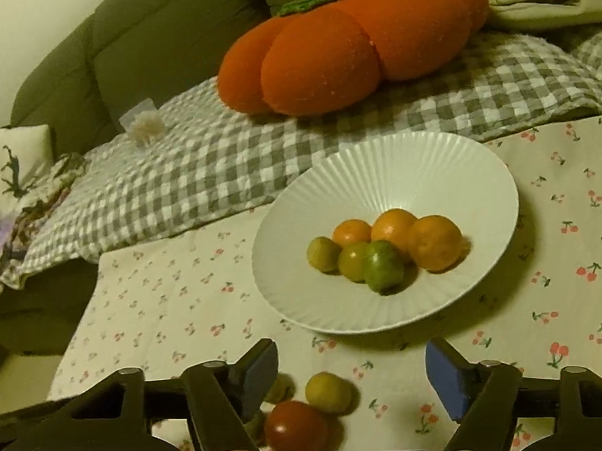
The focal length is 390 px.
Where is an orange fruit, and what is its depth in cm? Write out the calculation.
Position in the image: (434, 246)
Edges: (435, 215), (435, 271)
Span in pixels = 271 - 215 = 56 px
Actual span ≈ 3.7 cm
Depth = focal length × actual span / span in pixels = 390 × 3.7 / 56 = 25.8 cm
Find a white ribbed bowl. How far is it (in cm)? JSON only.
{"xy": [422, 173], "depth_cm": 33.4}
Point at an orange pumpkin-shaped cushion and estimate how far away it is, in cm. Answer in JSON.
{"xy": [312, 63], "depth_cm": 35.1}
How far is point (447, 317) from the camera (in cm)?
25.4
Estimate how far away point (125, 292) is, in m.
0.437
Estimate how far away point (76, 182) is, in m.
0.805
